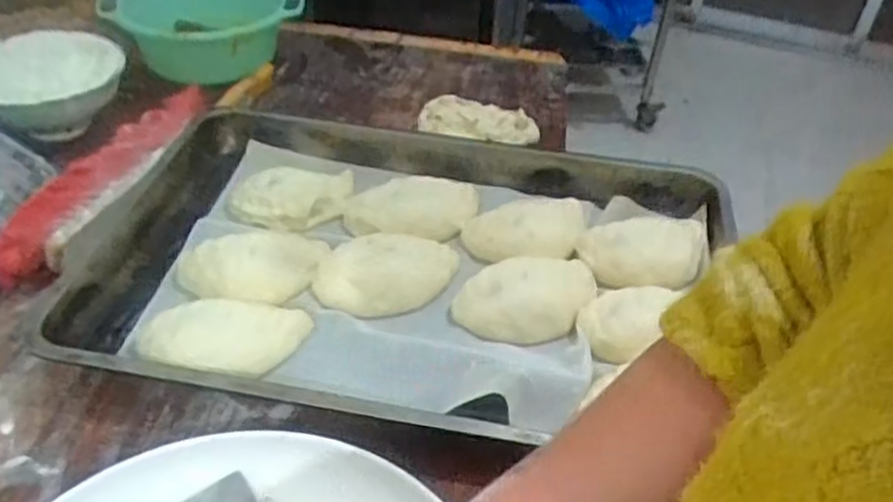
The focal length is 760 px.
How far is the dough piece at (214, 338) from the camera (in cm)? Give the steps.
Edges: (144, 327), (298, 347)
True size: about 12.9 cm
Size in the image = sqrt((298 - 144)^2 + (347 - 327)^2) = 155 px
Depth = focal length * true size / size in the image = 760 * 12.9 / 155 = 63.3 cm
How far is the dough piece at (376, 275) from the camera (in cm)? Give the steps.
Edges: (315, 272), (456, 271)
True size: about 13.1 cm
Size in the image = sqrt((456 - 315)^2 + (272 - 271)^2) = 141 px
Depth = focal length * true size / size in the image = 760 * 13.1 / 141 = 70.6 cm
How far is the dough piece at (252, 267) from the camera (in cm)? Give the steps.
Edges: (178, 258), (315, 271)
True size: about 12.6 cm
Size in the image = sqrt((315 - 178)^2 + (271 - 258)^2) = 138 px
Depth = focal length * true size / size in the image = 760 * 12.6 / 138 = 69.4 cm
